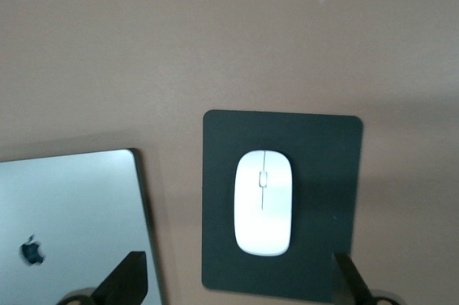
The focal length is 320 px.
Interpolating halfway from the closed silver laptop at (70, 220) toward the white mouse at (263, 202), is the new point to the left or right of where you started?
Right.

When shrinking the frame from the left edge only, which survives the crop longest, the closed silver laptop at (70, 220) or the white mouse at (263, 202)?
The white mouse.

